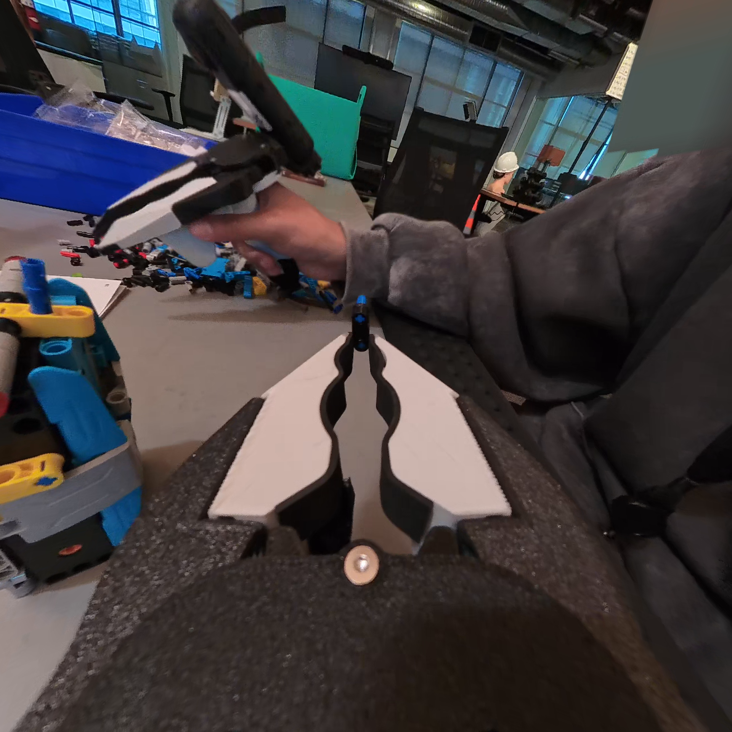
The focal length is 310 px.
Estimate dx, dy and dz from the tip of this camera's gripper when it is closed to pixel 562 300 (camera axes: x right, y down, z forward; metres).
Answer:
(0.196, -0.051, 0.155)

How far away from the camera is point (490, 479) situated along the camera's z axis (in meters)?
0.070

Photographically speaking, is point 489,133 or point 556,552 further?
point 489,133

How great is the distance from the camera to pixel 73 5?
3981 millimetres

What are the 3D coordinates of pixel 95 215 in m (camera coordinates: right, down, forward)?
(-0.378, -0.210, 0.429)

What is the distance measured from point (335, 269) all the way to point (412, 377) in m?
0.253

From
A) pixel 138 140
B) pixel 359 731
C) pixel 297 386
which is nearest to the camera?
pixel 359 731

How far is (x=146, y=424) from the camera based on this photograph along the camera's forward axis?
19.8 cm

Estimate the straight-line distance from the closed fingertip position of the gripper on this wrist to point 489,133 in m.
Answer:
1.437

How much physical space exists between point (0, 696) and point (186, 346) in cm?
20.7

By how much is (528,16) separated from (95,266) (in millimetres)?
6863

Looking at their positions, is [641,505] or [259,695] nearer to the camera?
[259,695]

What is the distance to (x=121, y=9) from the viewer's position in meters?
4.495

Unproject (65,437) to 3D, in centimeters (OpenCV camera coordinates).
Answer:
(-9.4, 2.2, 9.6)

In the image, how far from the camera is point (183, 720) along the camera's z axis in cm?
3.7

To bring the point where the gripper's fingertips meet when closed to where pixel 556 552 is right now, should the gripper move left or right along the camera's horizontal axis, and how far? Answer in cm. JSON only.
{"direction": "right", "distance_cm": 3.5}

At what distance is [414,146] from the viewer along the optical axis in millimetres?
1339

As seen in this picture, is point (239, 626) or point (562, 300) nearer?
point (239, 626)

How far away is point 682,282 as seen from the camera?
243 millimetres

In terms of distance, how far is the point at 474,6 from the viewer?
4.384 metres

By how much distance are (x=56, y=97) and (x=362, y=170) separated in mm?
3091

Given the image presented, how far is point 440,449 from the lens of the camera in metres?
0.078

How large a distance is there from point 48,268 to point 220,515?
1.297 ft

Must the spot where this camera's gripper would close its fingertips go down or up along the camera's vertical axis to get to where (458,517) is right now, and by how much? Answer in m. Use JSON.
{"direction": "down", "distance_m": 0.045}

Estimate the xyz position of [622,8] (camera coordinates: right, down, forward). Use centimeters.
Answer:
(325.2, -454.0, 390.1)

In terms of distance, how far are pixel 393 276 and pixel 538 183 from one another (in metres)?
3.569

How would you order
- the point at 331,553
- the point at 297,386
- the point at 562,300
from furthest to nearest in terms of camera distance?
the point at 562,300, the point at 331,553, the point at 297,386
